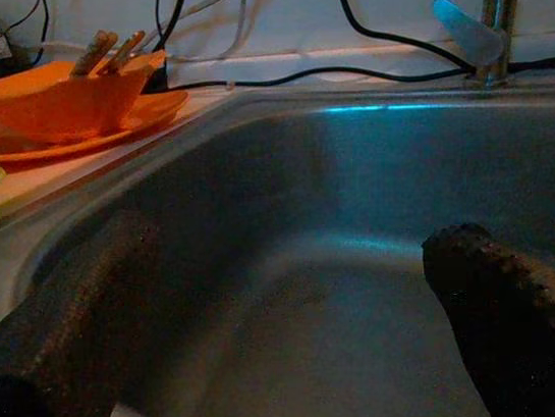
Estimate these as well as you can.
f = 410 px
Q: How much distance separates the camera from the surface at (x=146, y=274)?
A: Roughly 8.6 cm from the viewpoint.
Q: does the surface at (x=45, y=99) sit further than 60 cm away from the lens
(yes/no)
A: no
Q: Guess how far the surface at (x=472, y=345) is from the lens.
A: It's 8.3 cm away.
Q: the depth at the surface at (x=157, y=133)?
A: I'd say 36.9 cm.
Q: At what distance from the camera does the surface at (x=294, y=389) appear?
A: 30.7 cm or so.
Q: The surface at (x=291, y=131) or the surface at (x=113, y=326), farther from camera?
A: It would be the surface at (x=291, y=131).
Q: How much distance lies between the surface at (x=157, y=133) and the surface at (x=294, y=389), point to point?
A: Roughly 24.8 cm.
